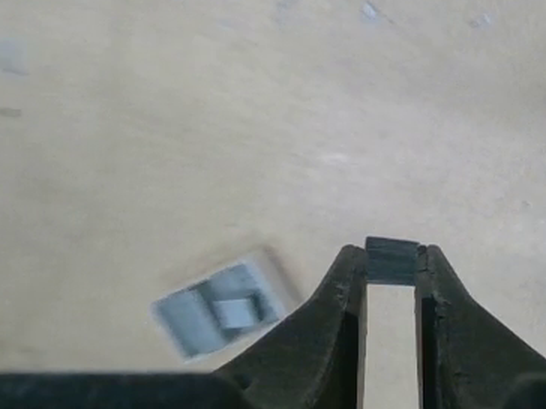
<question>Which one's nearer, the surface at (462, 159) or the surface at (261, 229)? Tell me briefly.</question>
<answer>The surface at (462, 159), it seems.</answer>
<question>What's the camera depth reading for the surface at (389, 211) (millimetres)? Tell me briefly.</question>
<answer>Depth: 232 millimetres.</answer>
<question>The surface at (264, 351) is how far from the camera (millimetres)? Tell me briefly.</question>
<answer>The camera is 88 millimetres from the surface at (264, 351).</answer>
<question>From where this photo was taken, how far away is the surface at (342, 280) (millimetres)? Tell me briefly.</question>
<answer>It's 118 millimetres away.</answer>
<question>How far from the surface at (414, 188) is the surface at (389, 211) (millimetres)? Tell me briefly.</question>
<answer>It's about 14 millimetres.</answer>
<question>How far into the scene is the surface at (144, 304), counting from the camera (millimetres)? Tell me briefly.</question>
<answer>That's 297 millimetres.</answer>
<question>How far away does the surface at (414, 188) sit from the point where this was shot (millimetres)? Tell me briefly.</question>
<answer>225 millimetres, roughly.</answer>
